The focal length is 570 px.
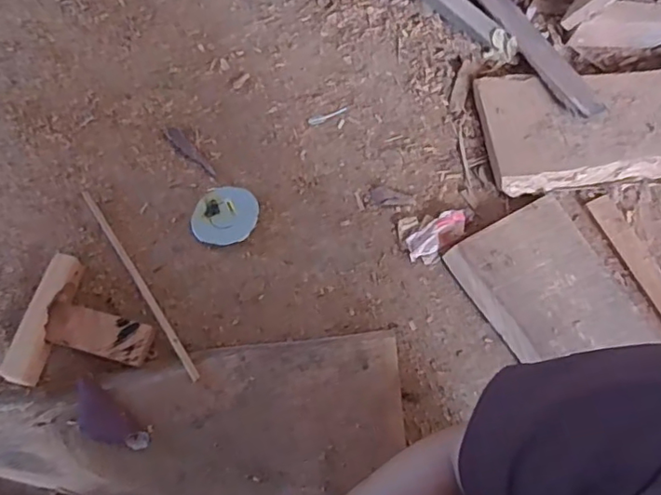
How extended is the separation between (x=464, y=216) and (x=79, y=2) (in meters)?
0.878

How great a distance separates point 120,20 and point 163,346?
2.206 ft

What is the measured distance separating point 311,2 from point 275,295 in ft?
2.040

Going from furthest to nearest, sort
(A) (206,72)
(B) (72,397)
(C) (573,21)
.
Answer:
(A) (206,72) > (C) (573,21) > (B) (72,397)

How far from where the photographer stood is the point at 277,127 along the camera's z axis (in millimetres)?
1012

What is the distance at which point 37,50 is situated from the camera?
1.093 metres

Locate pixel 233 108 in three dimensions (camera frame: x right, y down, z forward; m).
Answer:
(-0.177, -0.253, 1.033)

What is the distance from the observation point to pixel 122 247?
36.02 inches

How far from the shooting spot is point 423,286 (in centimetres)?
88.3

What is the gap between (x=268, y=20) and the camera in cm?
112.2

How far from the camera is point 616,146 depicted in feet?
3.100

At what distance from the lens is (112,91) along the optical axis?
104.2 centimetres

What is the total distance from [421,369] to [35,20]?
3.301 ft

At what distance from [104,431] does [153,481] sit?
0.313 ft

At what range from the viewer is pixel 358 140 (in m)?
0.991

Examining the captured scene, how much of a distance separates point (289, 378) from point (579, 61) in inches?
31.43

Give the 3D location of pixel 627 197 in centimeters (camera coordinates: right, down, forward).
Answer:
(49.0, -8.2, 93.5)

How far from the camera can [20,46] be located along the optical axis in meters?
1.095

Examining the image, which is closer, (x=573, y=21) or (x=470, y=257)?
(x=470, y=257)

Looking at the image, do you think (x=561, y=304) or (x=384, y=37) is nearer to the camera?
(x=561, y=304)

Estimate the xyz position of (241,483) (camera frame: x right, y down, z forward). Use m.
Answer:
(-0.116, 0.309, 0.743)

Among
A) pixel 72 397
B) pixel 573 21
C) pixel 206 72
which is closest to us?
pixel 72 397
